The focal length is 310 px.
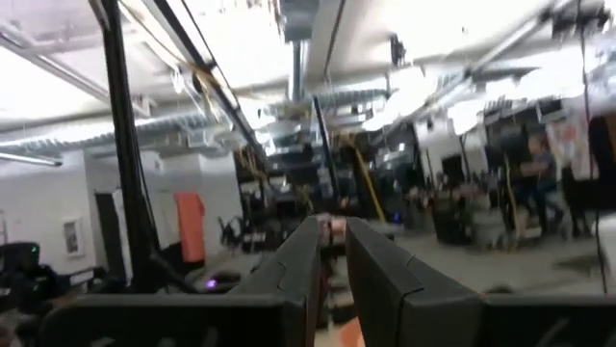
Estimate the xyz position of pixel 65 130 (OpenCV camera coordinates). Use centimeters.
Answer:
(-271.3, -49.9, 347.8)

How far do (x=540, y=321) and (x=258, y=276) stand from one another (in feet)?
0.155

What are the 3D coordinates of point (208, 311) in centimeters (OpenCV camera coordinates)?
(-1.1, 1.5, 3.4)

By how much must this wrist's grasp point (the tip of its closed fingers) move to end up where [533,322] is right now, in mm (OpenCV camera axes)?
(15, -2, -74)

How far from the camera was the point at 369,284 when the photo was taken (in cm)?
7.8

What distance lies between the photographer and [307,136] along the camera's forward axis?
4.255 m

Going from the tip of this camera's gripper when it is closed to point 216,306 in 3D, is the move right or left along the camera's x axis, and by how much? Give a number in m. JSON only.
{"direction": "left", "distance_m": 0.020}

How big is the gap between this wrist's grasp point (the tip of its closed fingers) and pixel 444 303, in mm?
63

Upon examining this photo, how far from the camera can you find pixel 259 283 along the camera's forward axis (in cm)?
6.2

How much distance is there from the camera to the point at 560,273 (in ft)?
8.539

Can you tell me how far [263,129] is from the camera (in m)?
4.340

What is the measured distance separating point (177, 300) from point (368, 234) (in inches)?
2.49

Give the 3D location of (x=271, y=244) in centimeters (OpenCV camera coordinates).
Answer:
(-6.7, 13.8, 61.7)

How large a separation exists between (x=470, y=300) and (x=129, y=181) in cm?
83.2

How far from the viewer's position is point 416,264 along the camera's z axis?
0.229 ft

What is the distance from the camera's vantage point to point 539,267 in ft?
9.236

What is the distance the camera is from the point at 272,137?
14.145 ft

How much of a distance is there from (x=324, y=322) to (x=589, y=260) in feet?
10.470

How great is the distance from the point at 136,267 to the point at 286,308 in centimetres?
80.3

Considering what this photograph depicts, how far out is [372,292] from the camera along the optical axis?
0.076 meters
